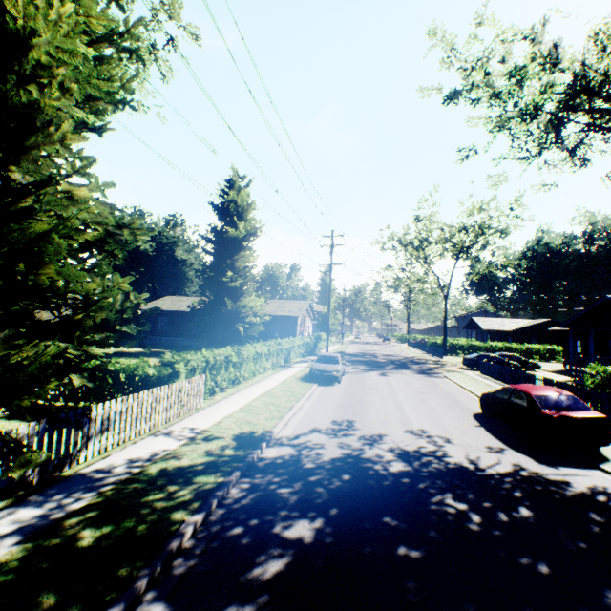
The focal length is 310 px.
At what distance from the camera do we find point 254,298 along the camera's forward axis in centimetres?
3256

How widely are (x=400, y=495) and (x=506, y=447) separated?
528 centimetres

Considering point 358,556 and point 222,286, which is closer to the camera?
point 358,556

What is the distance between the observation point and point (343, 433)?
9883mm

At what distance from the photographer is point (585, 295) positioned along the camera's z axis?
77.1 m

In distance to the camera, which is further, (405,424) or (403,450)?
(405,424)

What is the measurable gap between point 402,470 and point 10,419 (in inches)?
467

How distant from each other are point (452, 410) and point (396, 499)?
8688 mm

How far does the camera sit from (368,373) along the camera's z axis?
23453mm

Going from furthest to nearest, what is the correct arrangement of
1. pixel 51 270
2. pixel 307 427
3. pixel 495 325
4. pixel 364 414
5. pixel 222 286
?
pixel 495 325 → pixel 222 286 → pixel 364 414 → pixel 307 427 → pixel 51 270

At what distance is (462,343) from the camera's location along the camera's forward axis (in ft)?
154

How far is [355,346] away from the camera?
5906cm

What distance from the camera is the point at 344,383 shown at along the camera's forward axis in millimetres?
18906

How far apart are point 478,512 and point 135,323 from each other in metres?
7.52

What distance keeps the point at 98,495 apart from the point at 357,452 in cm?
600

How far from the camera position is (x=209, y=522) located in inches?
205

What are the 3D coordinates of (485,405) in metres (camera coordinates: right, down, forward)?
(7.55, 4.18, 12.81)

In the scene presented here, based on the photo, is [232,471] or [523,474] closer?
[232,471]

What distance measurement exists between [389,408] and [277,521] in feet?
29.9

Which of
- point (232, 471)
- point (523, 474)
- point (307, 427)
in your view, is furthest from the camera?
point (307, 427)

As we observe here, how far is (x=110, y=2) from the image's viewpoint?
241 inches

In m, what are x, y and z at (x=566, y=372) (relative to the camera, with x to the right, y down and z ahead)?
(26.66, 6.87, 31.19)

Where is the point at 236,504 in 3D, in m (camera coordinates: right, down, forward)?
(-1.31, 3.76, 5.77)
